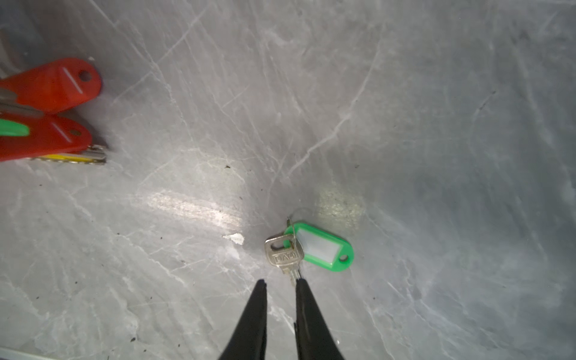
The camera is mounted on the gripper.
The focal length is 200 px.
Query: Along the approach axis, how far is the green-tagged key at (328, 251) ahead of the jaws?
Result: 3.6 centimeters
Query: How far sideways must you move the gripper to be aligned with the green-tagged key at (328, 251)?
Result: 3.3 centimeters to the right
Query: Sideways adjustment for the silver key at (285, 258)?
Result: 0.4 centimeters to the right
